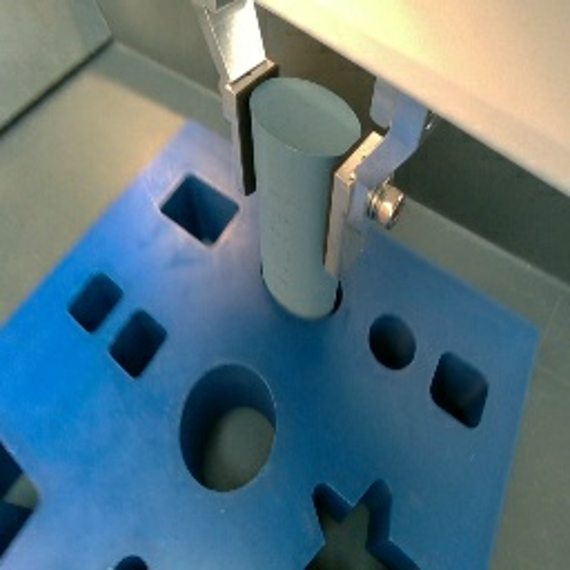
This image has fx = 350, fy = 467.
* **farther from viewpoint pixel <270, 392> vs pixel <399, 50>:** pixel <270, 392>
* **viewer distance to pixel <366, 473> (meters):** 0.14
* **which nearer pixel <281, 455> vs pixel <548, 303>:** pixel <281, 455>
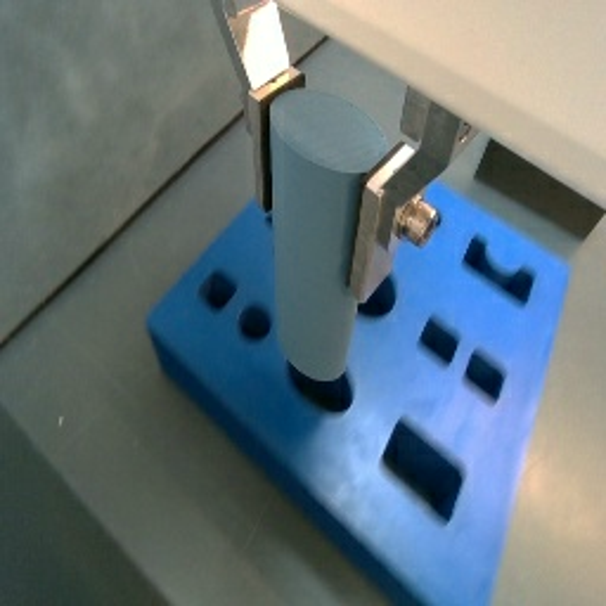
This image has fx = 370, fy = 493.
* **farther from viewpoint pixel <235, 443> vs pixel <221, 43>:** pixel <221, 43>
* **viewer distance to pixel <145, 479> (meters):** 0.25
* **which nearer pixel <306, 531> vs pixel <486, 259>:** pixel <306, 531>
